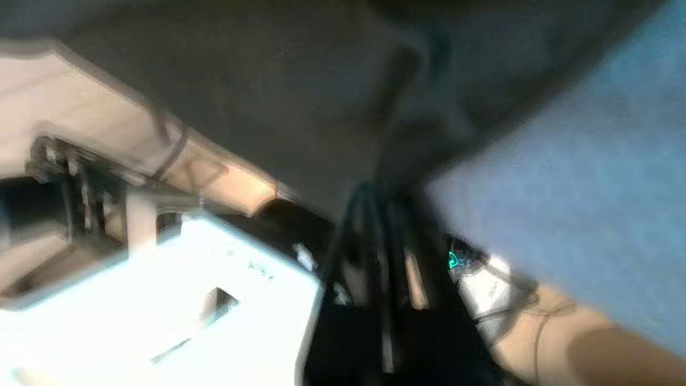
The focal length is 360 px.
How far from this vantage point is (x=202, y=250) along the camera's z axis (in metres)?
0.341

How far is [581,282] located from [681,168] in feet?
0.196

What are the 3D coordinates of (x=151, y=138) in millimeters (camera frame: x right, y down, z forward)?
(-743, -211, 1403)

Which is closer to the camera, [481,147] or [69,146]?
[481,147]

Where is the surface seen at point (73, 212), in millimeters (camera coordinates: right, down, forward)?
(-342, 25, 459)

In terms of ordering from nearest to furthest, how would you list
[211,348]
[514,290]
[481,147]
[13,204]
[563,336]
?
[481,147] < [211,348] < [13,204] < [514,290] < [563,336]

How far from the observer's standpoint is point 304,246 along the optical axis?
0.373m

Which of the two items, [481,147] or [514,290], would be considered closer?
[481,147]

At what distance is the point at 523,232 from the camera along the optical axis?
0.118m

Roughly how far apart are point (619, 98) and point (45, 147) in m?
0.597

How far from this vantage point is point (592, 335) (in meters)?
0.895

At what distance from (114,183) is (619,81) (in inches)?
18.53

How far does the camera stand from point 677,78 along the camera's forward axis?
6.6 cm

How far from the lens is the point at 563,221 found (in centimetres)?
10.4

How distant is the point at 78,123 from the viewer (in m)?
1.160

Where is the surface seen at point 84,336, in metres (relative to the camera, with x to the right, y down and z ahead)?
(-0.179, 0.099, 0.250)

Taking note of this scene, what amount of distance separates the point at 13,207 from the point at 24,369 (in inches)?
11.37

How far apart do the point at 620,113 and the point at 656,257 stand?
0.151 feet

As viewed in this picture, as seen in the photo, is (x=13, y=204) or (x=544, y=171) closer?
(x=544, y=171)

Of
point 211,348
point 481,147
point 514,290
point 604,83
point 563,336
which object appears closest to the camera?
point 604,83

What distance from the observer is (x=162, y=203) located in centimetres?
39.1

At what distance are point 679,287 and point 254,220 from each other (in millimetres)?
361

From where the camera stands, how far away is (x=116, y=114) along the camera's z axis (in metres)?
1.256
